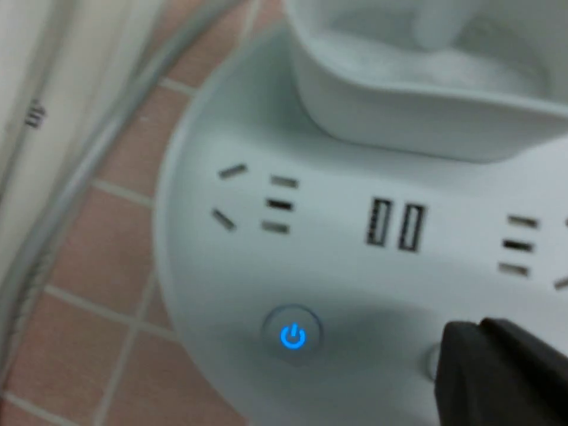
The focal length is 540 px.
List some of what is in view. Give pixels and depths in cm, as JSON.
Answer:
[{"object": "blue button", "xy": [293, 336], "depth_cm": 14.1}]

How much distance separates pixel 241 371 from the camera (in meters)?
0.14

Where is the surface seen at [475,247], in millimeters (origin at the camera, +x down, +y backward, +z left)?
(9, -139, -50)

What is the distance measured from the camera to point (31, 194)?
17.4 cm

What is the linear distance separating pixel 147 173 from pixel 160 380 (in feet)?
0.22

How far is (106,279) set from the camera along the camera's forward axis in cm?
17.7

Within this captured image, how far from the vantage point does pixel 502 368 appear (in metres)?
0.09

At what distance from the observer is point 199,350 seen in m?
0.15

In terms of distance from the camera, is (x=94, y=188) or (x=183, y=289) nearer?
(x=183, y=289)

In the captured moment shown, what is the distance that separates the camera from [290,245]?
0.466 feet

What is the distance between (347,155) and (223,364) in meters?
0.07

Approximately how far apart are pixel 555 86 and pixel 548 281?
0.165ft

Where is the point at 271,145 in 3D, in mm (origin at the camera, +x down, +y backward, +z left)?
(-18, -143, 3)

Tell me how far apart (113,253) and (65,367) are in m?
0.04

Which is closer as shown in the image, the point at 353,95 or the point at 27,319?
the point at 353,95

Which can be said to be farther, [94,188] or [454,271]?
[94,188]

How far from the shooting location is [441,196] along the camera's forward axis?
0.459ft

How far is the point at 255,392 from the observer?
0.14 m
